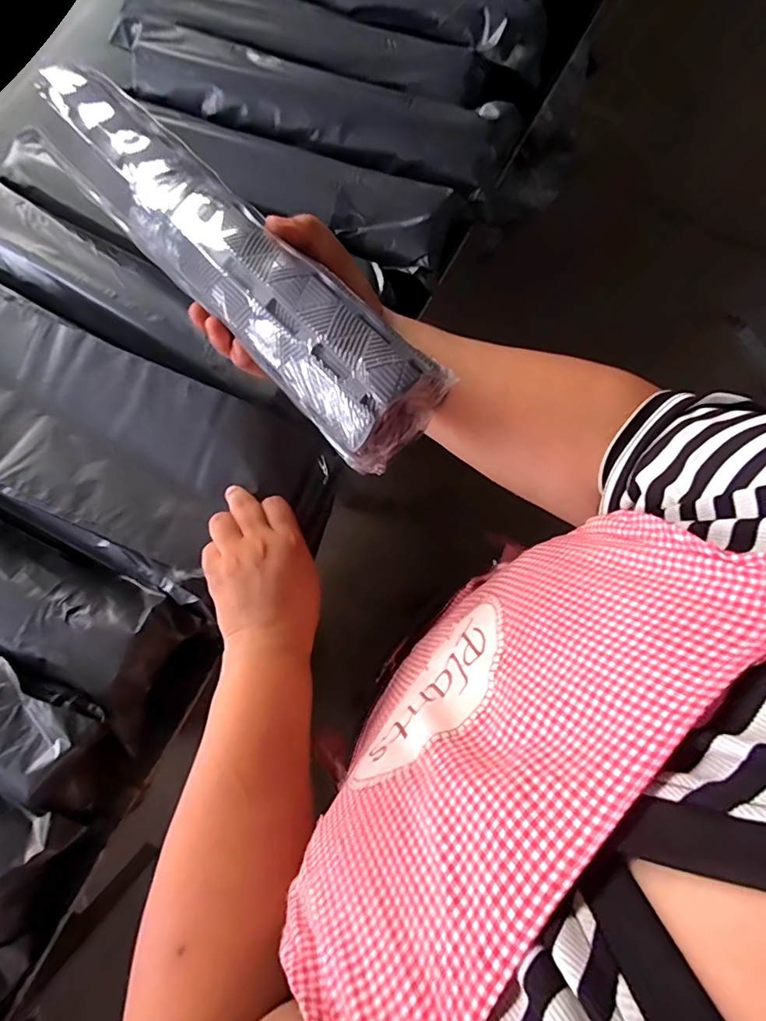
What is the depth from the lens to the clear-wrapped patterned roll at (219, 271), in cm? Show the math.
Opposite edges: (46, 69), (416, 436)
True size across the view ~ 35.6 cm
Size in pixels = sqrt((416 - 46)**2 + (436 - 69)**2) = 521 px
Focal length ~ 490 px
Depth = focal length * true size / size in pixels = 490 * 35.6 / 521 = 33.5 cm
